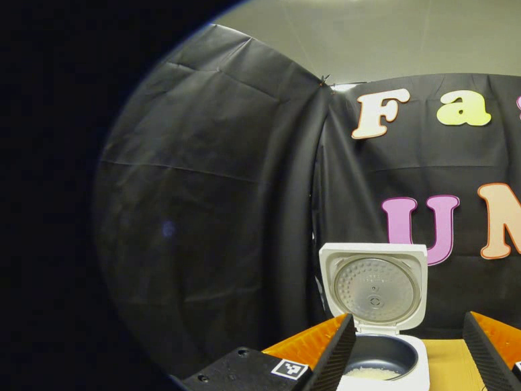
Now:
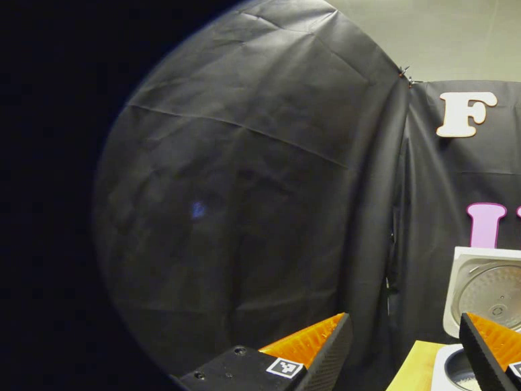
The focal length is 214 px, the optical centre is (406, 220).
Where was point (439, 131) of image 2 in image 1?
[354, 134]
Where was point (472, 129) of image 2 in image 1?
[383, 128]
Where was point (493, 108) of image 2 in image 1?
[405, 104]
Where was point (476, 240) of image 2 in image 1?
[392, 235]
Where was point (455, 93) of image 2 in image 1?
[371, 95]
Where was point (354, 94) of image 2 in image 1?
[262, 115]
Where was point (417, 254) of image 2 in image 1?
hidden
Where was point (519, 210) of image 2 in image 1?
[429, 201]
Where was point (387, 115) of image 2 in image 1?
[303, 125]
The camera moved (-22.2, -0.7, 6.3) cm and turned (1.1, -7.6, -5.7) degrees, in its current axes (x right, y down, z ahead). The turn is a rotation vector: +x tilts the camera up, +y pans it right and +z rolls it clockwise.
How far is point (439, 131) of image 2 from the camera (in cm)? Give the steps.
In image 1: (354, 134)
Lens distortion: too large to triangulate
Depth by eye ≈ 87.1 cm
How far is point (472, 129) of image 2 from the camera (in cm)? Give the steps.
In image 1: (383, 128)
Lens distortion: too large to triangulate
Depth by eye ≈ 81.1 cm
